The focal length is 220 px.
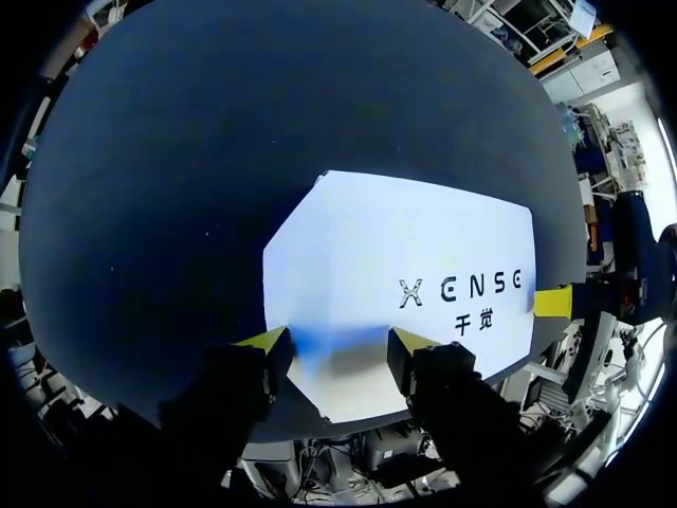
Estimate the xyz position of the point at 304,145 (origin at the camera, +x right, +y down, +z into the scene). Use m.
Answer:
(-0.026, -0.074, 0.148)

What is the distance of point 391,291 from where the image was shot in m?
0.116

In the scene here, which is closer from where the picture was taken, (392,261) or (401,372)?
(401,372)

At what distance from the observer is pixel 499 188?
0.193 meters

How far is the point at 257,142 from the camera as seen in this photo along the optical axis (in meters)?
0.140

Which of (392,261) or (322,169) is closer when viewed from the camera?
(392,261)

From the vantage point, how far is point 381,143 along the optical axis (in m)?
0.161

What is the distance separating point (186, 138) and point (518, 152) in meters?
0.375

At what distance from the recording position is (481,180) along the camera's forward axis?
0.186 meters

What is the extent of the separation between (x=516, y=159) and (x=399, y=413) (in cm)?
32.6

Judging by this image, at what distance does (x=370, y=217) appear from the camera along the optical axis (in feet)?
0.376

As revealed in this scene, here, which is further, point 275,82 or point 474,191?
point 474,191

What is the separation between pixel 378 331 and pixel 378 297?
1.9 cm

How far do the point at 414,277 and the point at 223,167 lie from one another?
14.3cm

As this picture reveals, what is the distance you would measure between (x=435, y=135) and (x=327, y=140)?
0.103 meters

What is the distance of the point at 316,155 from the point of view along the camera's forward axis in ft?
0.490

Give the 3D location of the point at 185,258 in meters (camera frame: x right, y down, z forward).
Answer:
(-0.105, 0.007, 0.126)

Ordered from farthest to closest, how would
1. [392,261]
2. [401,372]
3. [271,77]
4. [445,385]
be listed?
[271,77], [392,261], [401,372], [445,385]

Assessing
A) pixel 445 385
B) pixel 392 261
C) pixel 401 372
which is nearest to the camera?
pixel 445 385

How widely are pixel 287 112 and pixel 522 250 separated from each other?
8.68 inches

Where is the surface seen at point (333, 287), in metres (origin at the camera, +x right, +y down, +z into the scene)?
(-0.003, 0.019, 0.109)

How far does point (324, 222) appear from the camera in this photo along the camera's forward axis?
0.362 ft

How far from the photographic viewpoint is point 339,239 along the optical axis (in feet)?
0.363
